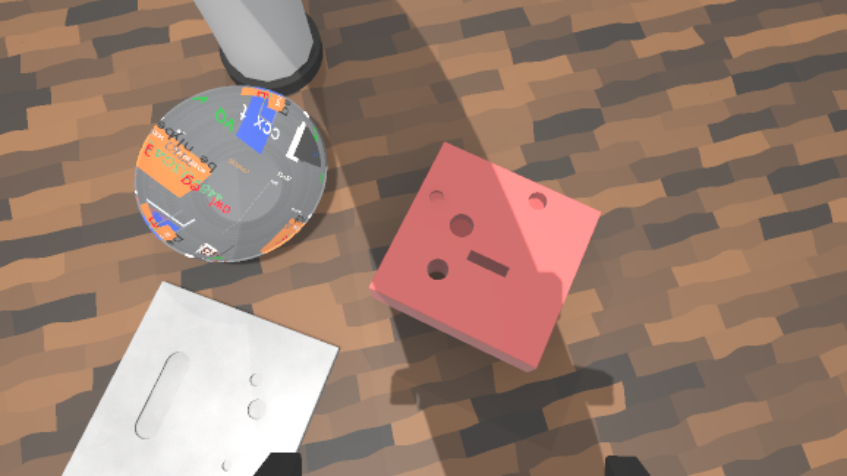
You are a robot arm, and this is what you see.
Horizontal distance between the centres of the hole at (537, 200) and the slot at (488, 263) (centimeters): 7
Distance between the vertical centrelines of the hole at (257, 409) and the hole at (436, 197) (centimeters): 21
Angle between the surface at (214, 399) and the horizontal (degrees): 0
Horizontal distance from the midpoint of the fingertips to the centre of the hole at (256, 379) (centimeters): 14
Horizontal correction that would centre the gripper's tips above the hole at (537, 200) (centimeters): 19
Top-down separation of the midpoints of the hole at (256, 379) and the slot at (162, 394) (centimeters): 7
